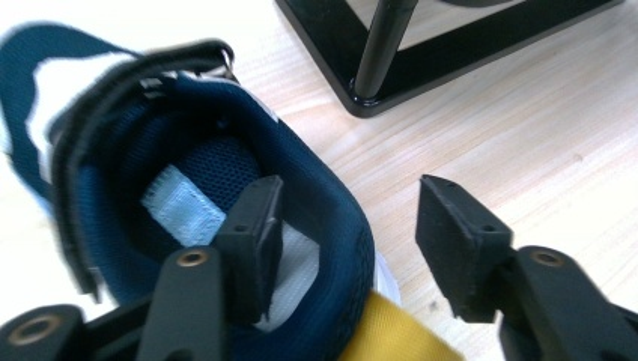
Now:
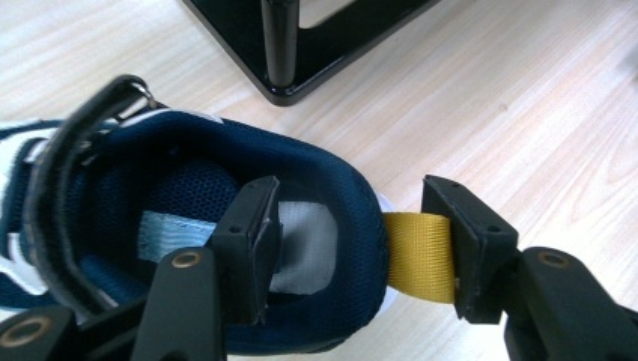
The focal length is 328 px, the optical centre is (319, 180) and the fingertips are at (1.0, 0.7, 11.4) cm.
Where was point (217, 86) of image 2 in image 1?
[300, 88]
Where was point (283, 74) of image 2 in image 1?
[369, 86]
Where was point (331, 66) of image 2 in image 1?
[410, 89]
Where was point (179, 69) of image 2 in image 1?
[268, 68]
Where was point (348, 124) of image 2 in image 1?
[419, 145]
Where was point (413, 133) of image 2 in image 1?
[483, 165]
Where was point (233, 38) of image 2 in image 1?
[326, 48]
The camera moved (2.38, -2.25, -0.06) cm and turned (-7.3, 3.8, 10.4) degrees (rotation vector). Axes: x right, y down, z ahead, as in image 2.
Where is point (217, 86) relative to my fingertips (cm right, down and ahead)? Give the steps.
Match in image 1: (300, 88)
Lens distortion: small
With the camera's turn undone = (300, 88) rotated by (7.3, -3.8, -10.4) degrees = (256, 48)
Disparity in x = 256 - 217 = 39 px
Pixels from centre = 256 - 319 = -63 px
Depth = (focal length * move right - pixels from centre * move ahead) / disparity = (328 * 2.38 - (-63) * (-0.06)) / 39 = (780.64 - 3.78) / 39 = 776.86 / 39 = 19.9 cm
Right of the camera = (x - centre x) * depth / focal length = (217 - 319) * 19.9 / 328 = -6.2 cm
Down from the camera = (y - centre y) * depth / focal length = (86 - 180) * 19.9 / 328 = -5.7 cm
Offset = (right, down, depth) - fingertips = (-6.2, -5.7, 19.9) - (1.0, 0.7, 11.4) = (-7.2, -6.4, 8.5) cm
If I closed now, would that point be between the fingertips? no
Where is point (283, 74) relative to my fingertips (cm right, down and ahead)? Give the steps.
Match in image 1: (369, 86)
Lens distortion: small
With the camera's turn undone = (369, 86) rotated by (7.3, -3.8, -10.4) degrees = (327, 34)
Disparity in x = 327 - 283 = 44 px
Pixels from centre = 327 - 319 = 8 px
Depth = (focal length * move right - pixels from centre * move ahead) / disparity = (328 * 2.38 - 8 * (-0.06)) / 44 = (780.64 - (-0.48)) / 44 = 781.12 / 44 = 17.8 cm
Right of the camera = (x - centre x) * depth / focal length = (283 - 319) * 17.8 / 328 = -2.0 cm
Down from the camera = (y - centre y) * depth / focal length = (74 - 180) * 17.8 / 328 = -5.8 cm
Offset = (right, down, depth) - fingertips = (-2.0, -5.8, 17.8) - (1.0, 0.7, 11.4) = (-3.0, -6.5, 6.4) cm
If I closed now, would that point be between the fingertips? no
